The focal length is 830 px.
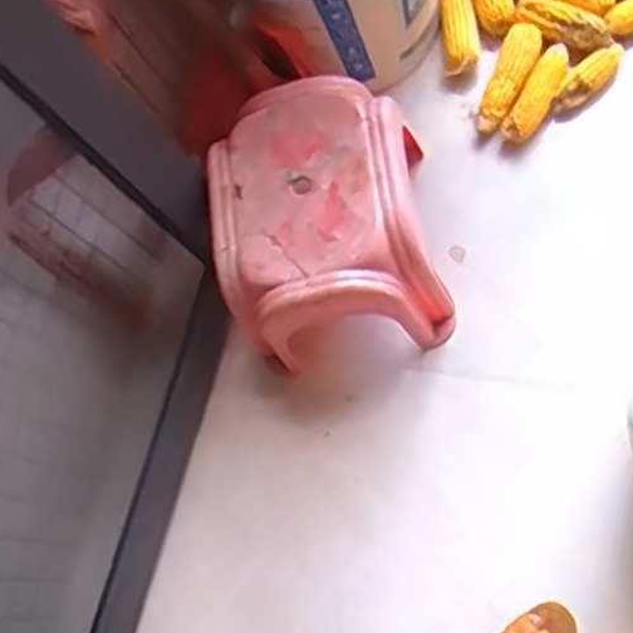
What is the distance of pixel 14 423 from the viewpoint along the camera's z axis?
3.476ft

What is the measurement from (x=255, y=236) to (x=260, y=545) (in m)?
0.435

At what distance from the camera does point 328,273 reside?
0.999m

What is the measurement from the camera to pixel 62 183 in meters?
1.099

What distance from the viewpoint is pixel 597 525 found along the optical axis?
1017 millimetres

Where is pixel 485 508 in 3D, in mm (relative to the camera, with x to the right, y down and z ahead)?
(222, 252, 1090)

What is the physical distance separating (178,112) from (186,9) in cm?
19.7

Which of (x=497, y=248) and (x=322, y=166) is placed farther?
(x=497, y=248)

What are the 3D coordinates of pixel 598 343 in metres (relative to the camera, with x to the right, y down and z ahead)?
(0.377, 0.036, 1.102)

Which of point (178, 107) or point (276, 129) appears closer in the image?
point (276, 129)

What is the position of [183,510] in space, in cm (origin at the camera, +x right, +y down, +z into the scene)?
(-18.9, 27.6, 119.0)

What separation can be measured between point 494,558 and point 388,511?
0.508 feet

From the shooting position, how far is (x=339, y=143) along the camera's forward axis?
3.470ft

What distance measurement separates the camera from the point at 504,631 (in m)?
0.998

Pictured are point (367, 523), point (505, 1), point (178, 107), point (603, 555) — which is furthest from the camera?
point (178, 107)

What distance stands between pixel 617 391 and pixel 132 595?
710mm

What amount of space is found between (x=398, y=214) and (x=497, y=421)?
0.325 metres

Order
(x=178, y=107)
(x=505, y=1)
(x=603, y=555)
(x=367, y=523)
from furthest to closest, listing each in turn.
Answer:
(x=178, y=107), (x=505, y=1), (x=367, y=523), (x=603, y=555)

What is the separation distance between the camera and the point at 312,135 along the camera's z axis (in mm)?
1076

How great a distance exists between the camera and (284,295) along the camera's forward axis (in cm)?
100.7

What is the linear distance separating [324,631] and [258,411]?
31.3 cm

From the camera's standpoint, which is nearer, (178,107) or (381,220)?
(381,220)

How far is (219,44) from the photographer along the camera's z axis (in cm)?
141.1
